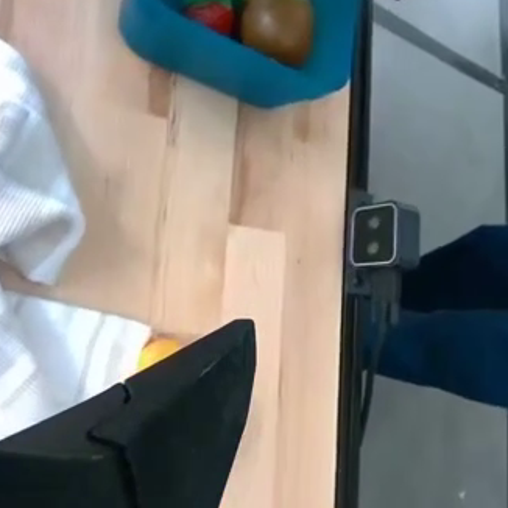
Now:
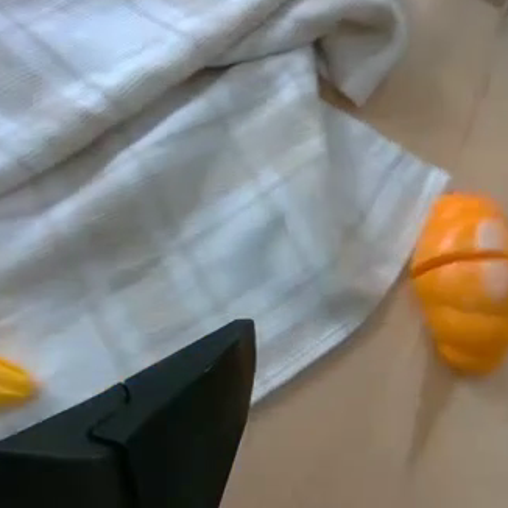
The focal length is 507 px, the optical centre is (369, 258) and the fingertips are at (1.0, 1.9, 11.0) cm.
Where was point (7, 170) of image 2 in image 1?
out of view
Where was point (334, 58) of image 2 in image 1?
[17, 254]
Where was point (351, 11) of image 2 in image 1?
[28, 229]
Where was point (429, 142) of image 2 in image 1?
[123, 292]
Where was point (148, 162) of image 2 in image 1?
out of view
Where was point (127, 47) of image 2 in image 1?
out of view
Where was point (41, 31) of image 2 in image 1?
out of view
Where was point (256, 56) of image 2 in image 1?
out of view
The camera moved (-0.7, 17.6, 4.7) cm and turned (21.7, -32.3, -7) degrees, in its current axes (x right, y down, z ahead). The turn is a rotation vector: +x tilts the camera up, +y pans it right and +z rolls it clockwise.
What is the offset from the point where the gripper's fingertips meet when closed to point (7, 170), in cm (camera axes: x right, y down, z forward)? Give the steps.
Same point in image 1: out of view, so can't triangulate
Estimated depth ≈ 17.1 cm
Right of the camera ≈ -12.4 cm
Down from the camera ≈ -3.0 cm
Offset = (right, down, depth) - fingertips = (-12.4, -3.0, 17.1) - (1.0, 1.9, 11.0) = (-13.4, -4.9, 6.1) cm
Would closing now pinch that exact spot? no
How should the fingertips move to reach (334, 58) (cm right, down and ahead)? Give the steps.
Same point in image 1: (17, 254)
Lens distortion: small
With the camera's turn undone = (17, 254) rotated by (-21.7, 32.3, 7) degrees = (332, 419)
Shift in y = 419 - 58 = 361 px
Pixels from centre = 419 - 258 = 161 px
Depth = (focal length * move down - pixels from centre * move ahead) / shift = (507 * 17.6 - 161 * 4.7) / 361 = (8923.2 - 756.7) / 361 = 8166.5 / 361 = 22.6 cm
Right of the camera = (x - centre x) * depth / focal length = (334 - 369) * 22.6 / 507 = -1.6 cm
Down from the camera = (y - centre y) * depth / focal length = (58 - 258) * 22.6 / 507 = -8.9 cm
Offset = (right, down, depth) - fingertips = (-1.6, -8.9, 22.6) - (1.0, 1.9, 11.0) = (-2.6, -10.8, 11.6) cm
Would closing now pinch that exact spot? no
